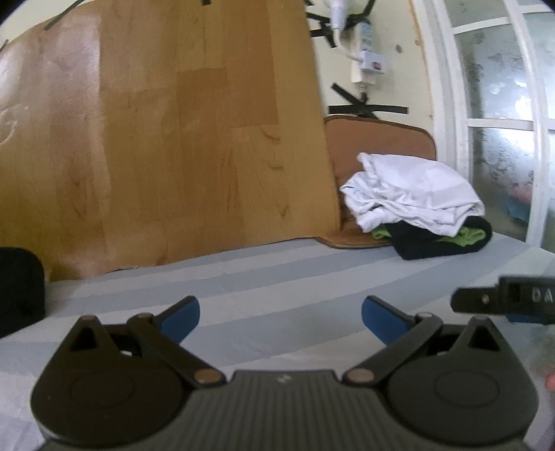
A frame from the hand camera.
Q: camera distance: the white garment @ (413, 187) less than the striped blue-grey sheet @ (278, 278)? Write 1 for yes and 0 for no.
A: 0
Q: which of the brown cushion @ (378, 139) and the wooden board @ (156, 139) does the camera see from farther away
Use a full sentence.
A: Comparing the brown cushion @ (378, 139) with the wooden board @ (156, 139), the object at greater depth is the brown cushion.
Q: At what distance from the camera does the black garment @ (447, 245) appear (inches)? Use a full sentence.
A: The z-distance from the camera to the black garment @ (447, 245) is 12.4 in.
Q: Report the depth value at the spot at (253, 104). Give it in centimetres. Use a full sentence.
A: In this image, the depth of the spot at (253, 104) is roughly 42.8 cm.
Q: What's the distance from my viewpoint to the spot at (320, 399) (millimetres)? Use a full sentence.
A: The spot at (320, 399) lies at roughly 49 mm from the camera.
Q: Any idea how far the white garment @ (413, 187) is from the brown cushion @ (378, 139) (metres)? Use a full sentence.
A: The real-world distance between the white garment @ (413, 187) and the brown cushion @ (378, 139) is approximately 0.186 m.
